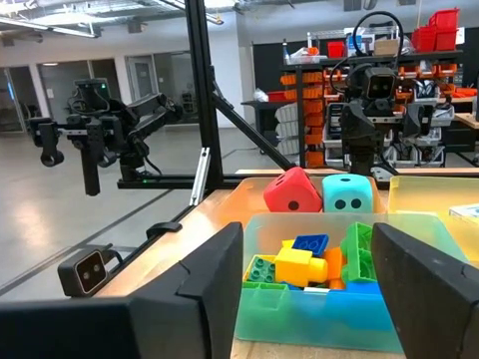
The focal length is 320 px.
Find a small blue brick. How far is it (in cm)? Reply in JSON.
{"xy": [310, 242], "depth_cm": 39.5}
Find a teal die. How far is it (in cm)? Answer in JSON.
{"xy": [348, 195], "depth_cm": 51.5}
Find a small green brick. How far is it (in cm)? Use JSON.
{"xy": [263, 268], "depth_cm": 37.0}
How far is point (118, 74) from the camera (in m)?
5.077
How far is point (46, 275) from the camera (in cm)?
208.4
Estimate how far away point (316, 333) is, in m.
0.302
